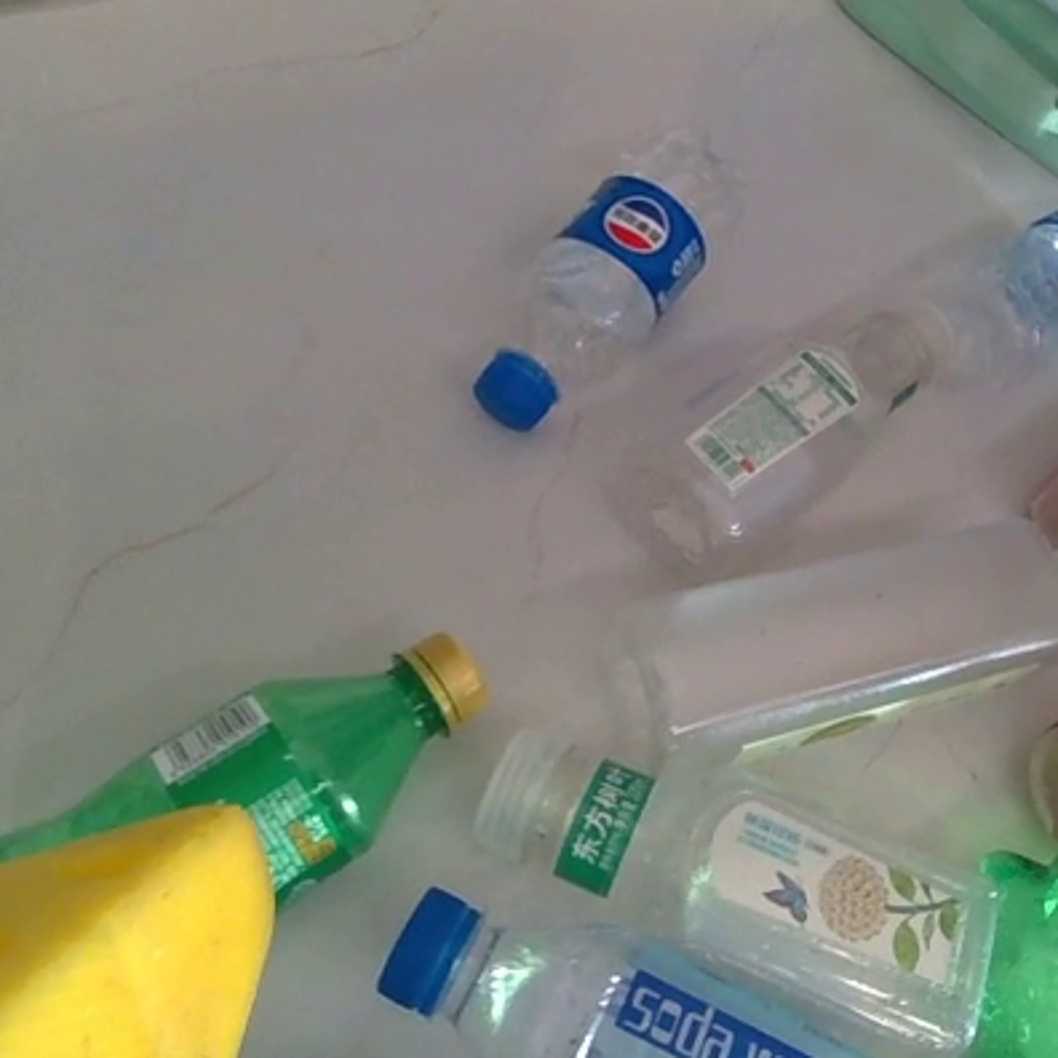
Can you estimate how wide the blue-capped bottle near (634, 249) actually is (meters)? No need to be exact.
0.05 meters

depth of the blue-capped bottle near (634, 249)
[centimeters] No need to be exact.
43 centimeters

